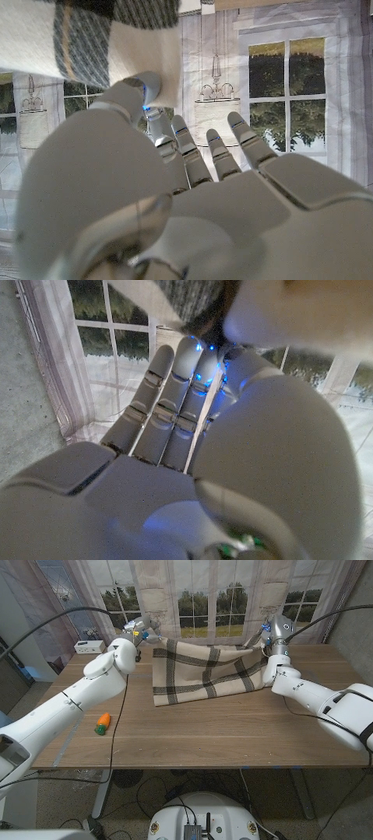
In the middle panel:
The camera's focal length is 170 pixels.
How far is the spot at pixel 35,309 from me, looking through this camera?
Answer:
376 millimeters
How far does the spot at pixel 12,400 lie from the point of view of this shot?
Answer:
436 millimeters
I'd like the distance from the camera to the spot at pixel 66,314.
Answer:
375 millimeters
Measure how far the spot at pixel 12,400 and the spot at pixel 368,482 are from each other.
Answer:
868 millimeters
